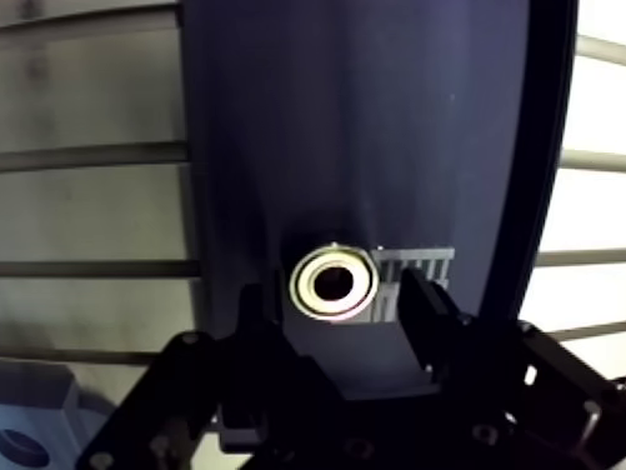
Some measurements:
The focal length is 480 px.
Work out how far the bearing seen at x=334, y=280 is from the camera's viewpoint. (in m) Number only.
0.183
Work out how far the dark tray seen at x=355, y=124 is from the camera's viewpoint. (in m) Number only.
0.166
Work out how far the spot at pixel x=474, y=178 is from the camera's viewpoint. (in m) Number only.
0.180
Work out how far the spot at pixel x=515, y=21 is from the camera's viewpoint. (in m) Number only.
0.153
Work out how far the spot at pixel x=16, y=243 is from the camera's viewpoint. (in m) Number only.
0.175
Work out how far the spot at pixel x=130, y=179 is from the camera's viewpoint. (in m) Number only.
0.170
